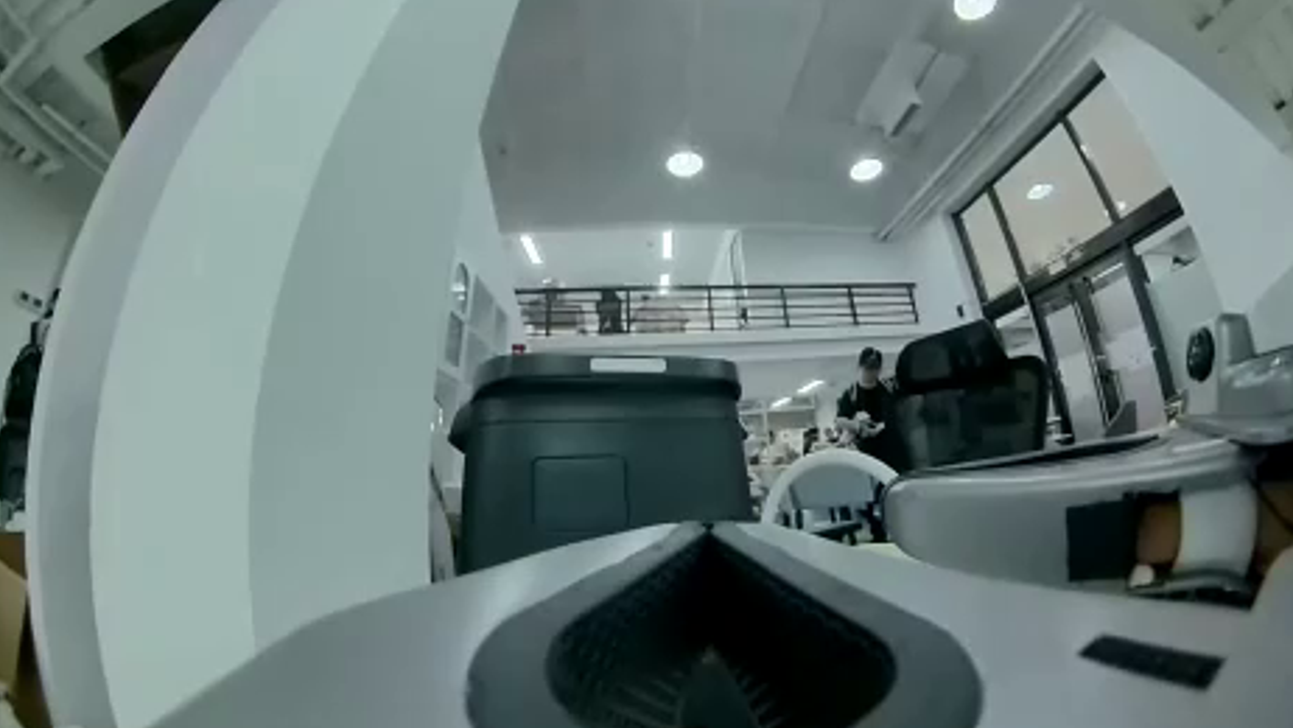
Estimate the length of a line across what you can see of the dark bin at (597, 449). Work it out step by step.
Real size ≈ 48.7 cm
Edge pixels: (467, 465), (743, 438)
Apparent size = √((743 − 467)² + (465 − 438)²) = 277 px
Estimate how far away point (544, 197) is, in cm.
601.0
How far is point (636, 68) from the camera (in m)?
4.381
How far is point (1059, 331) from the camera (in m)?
4.518
